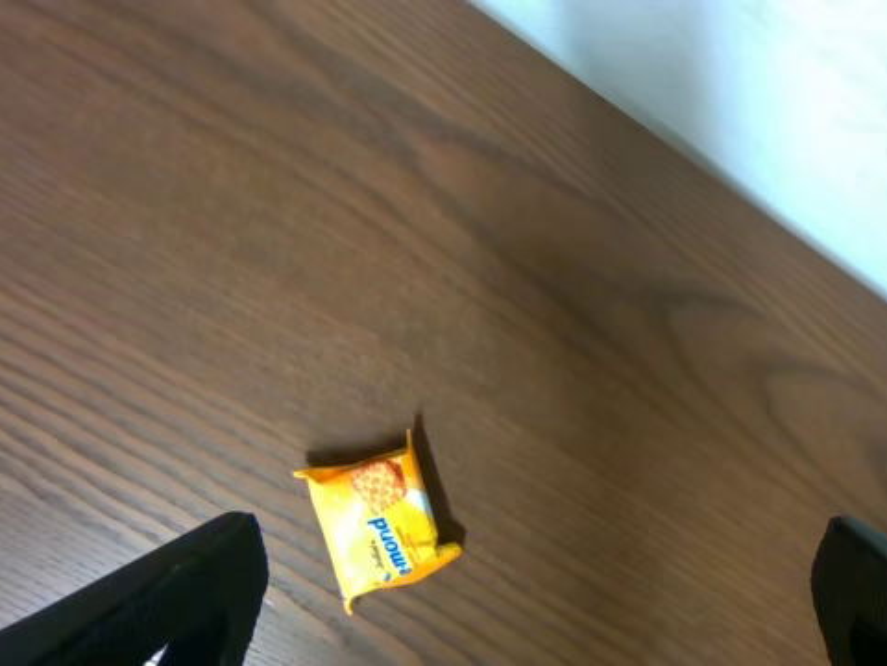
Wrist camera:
Along its own axes, the gripper should go toward the yellow cracker packet at x=388, y=552 by 7 cm to the left and 15 cm down.
The along-axis distance from the fingertips to the yellow cracker packet at x=388, y=552 works out to 15 cm.
